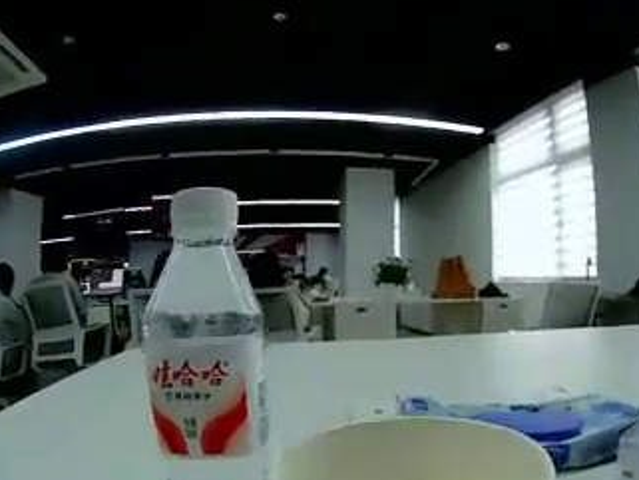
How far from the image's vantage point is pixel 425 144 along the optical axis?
4.897m

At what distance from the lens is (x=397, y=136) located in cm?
478.0

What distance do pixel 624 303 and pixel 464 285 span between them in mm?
1281

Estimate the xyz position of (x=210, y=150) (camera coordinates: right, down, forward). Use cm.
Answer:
(-127.9, -103.8, 467.4)

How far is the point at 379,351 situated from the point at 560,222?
3.159 meters

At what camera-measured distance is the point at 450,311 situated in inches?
117.68

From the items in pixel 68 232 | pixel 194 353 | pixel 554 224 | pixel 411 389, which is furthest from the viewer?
pixel 68 232

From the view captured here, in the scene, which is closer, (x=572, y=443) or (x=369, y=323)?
(x=572, y=443)

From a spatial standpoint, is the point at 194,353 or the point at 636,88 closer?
the point at 194,353

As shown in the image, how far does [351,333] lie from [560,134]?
2578 millimetres

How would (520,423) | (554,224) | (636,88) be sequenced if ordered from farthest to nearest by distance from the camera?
(554,224) → (636,88) → (520,423)

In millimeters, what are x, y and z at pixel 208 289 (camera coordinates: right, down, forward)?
(-48, 19, 174)

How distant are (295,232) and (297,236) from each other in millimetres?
57

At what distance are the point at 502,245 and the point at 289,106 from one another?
2.651 meters

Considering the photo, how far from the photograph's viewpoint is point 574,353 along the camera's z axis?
2.117 feet

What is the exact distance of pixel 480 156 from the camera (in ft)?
15.377

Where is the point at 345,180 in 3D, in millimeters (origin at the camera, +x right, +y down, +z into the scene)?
(296, -725, 5117)

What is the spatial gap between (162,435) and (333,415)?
0.276 m

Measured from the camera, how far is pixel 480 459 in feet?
0.322

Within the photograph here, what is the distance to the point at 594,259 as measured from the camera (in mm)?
2752

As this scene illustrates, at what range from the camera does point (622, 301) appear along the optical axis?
6.533ft

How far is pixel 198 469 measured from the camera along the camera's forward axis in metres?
0.159

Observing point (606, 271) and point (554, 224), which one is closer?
point (606, 271)
